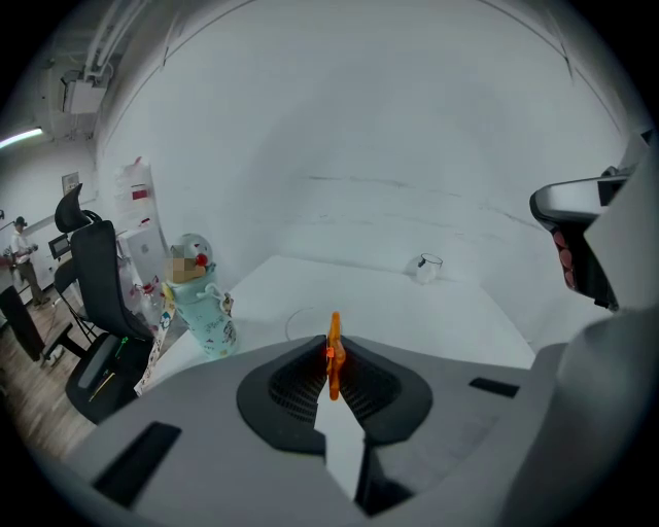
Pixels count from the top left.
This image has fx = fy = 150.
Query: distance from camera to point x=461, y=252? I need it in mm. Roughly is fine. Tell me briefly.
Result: Judging by eye, point x=461, y=252 is 484 mm from the camera.
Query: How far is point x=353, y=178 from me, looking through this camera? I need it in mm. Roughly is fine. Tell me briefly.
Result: Looking through the camera, point x=353, y=178 is about 475 mm away.
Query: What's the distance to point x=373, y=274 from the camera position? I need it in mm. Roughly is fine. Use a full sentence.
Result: In this image, the depth of point x=373, y=274 is roughly 563 mm.
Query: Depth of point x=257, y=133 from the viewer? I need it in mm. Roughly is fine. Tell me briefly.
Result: Point x=257, y=133 lies at roughly 463 mm from the camera.
